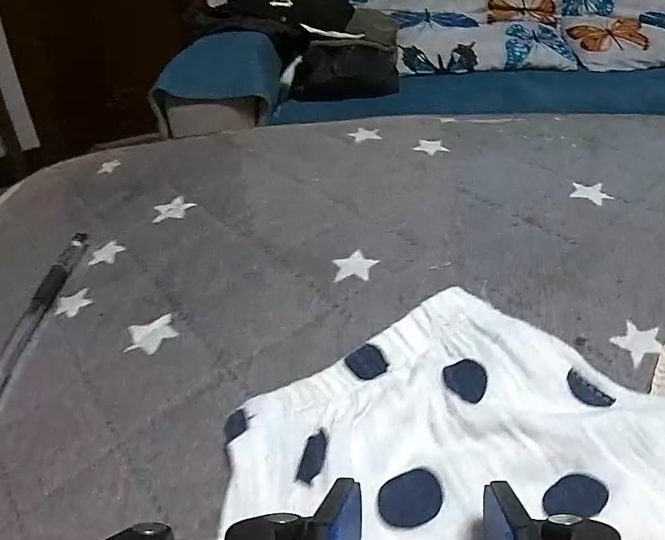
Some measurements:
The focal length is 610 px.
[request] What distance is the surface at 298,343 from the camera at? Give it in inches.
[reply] 10.0in
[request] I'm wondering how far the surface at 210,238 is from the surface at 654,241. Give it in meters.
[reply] 0.236m
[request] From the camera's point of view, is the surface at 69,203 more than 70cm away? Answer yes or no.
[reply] no
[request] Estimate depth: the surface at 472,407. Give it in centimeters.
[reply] 19.6cm
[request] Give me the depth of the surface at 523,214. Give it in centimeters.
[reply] 30.6cm
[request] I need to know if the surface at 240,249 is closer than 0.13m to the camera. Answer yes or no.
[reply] no
